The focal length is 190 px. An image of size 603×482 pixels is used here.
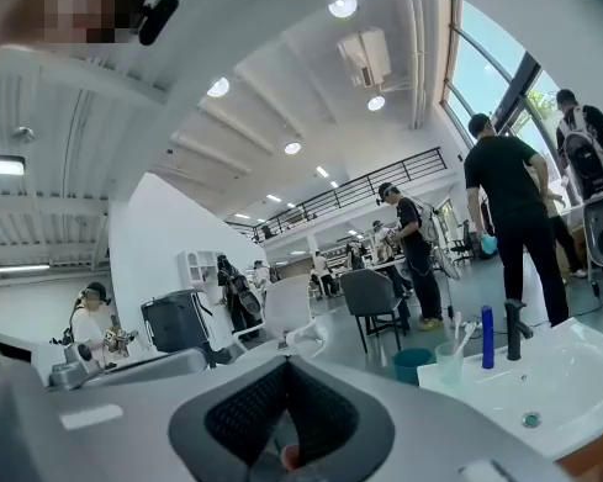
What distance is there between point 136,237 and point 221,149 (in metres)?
4.934

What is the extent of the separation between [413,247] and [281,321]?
142.3 centimetres

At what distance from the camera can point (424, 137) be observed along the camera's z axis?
4.925 metres

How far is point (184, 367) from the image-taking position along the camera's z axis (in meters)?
0.110

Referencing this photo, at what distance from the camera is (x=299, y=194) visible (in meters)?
7.933

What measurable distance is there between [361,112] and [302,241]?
494.8cm

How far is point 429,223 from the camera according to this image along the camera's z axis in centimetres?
161.8

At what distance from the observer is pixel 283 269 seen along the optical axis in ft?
25.888

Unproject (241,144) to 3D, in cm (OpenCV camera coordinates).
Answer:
(-207.3, -343.5, 606.6)

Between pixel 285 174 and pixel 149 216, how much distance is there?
5472mm

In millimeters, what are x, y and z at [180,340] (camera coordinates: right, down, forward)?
(-1207, 975, 1466)

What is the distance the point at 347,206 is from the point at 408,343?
494.9 centimetres

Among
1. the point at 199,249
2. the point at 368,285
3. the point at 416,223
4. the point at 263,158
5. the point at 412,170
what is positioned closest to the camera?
the point at 368,285

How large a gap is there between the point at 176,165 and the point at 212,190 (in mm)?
2194

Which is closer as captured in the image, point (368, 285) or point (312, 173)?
point (368, 285)

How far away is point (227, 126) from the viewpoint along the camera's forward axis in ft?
16.897

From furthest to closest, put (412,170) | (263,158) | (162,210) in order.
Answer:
1. (263,158)
2. (412,170)
3. (162,210)

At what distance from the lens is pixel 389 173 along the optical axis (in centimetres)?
543.5

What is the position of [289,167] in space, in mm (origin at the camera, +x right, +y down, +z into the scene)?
(-461, -2913, 7113)

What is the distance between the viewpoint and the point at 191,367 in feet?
0.374

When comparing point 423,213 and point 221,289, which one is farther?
point 221,289

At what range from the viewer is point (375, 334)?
1.853 meters

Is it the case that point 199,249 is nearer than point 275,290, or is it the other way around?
point 275,290
